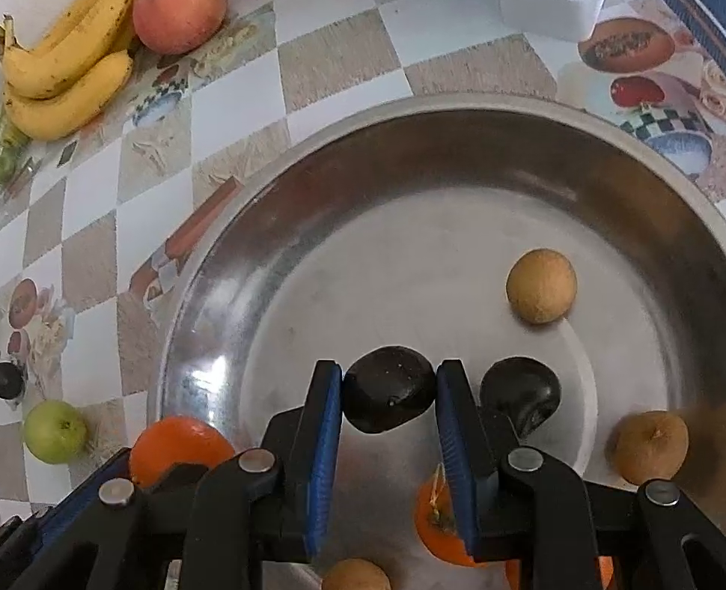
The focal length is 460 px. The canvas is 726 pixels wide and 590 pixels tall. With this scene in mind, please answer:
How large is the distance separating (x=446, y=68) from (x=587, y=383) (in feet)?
0.524

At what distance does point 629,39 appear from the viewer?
0.566 ft

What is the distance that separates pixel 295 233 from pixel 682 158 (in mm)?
171

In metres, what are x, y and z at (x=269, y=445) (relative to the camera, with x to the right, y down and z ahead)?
(-0.020, 0.032, 0.092)

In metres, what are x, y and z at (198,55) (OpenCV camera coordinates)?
(-0.120, -0.169, 0.282)

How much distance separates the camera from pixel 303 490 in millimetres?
77

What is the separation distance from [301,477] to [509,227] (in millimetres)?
130

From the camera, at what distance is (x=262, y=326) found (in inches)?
7.90

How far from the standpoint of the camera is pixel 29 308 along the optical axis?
0.946ft

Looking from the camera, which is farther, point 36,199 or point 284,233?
point 36,199

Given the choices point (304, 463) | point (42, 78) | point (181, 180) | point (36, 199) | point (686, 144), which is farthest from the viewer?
point (36, 199)

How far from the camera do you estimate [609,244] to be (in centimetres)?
15.3

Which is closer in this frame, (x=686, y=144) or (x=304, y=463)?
(x=304, y=463)

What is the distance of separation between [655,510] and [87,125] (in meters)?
0.425

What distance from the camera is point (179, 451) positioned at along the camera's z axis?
5.28 inches

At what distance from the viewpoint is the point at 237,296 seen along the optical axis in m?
0.196

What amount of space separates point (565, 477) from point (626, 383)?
3.68 inches

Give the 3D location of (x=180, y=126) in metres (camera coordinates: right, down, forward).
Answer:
(-0.118, -0.105, 0.263)

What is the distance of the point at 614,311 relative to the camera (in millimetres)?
151

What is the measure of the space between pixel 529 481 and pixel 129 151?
310 mm

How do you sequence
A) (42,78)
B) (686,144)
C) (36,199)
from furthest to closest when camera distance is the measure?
(36,199)
(42,78)
(686,144)

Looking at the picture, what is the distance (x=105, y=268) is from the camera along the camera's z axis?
0.850ft
